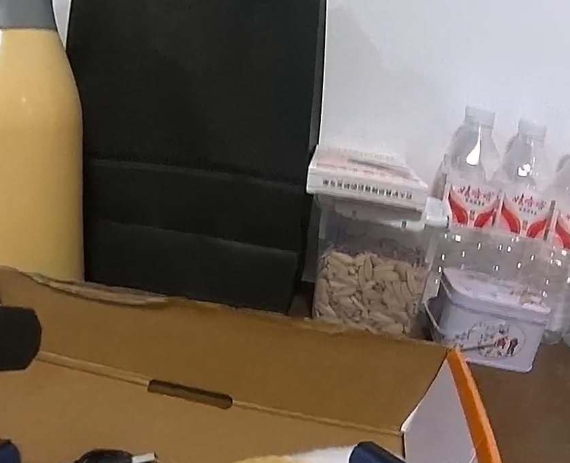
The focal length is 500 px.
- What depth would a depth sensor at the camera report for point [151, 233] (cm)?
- 47.7 cm
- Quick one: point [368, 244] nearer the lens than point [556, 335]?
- yes
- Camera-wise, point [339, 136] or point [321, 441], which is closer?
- point [321, 441]
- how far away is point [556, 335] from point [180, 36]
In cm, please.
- 50.1 cm
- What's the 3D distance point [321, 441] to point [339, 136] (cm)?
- 34.6 cm
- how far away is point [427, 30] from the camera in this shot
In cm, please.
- 50.3 cm
